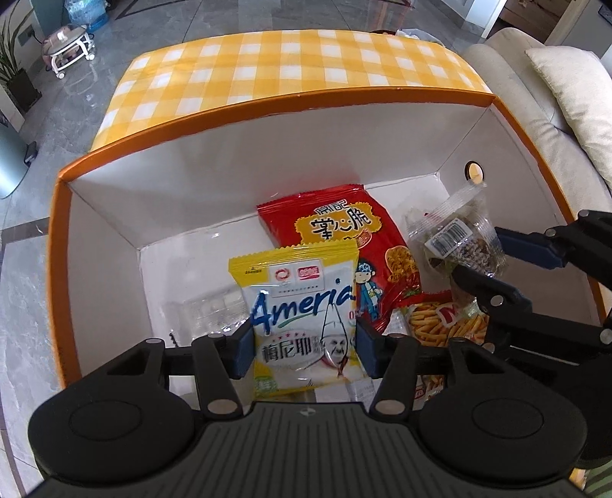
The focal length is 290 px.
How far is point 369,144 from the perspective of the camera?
184 millimetres

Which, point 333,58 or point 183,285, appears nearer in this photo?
point 183,285

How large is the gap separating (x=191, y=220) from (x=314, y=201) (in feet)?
0.307

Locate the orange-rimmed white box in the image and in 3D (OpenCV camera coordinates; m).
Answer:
(229,161), at (-0.045, -0.055, 0.155)

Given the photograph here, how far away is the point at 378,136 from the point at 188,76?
0.264 m

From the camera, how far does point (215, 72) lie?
11.28 inches

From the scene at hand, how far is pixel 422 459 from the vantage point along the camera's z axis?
0.140 feet

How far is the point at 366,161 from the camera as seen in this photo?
0.668 ft

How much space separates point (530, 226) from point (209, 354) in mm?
228

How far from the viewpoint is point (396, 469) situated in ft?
0.136

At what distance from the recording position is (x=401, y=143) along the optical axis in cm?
19.2

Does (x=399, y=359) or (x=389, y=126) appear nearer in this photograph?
(x=399, y=359)

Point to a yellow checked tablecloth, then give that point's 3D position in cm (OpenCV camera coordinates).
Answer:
(287, 64), at (-2.6, -24.0, 30.0)

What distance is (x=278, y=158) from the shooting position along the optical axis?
16.8 cm

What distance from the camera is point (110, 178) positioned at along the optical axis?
12.5 cm

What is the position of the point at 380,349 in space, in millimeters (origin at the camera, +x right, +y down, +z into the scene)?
(28, 36, 104)

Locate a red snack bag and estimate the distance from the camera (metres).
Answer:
(388,239), 0.197 metres

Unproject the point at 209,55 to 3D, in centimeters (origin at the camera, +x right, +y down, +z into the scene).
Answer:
(-13.2, -27.0, 29.8)

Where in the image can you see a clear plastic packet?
(214, 310)

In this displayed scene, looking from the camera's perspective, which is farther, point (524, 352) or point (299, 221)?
point (299, 221)

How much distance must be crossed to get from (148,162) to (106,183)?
0.029 metres
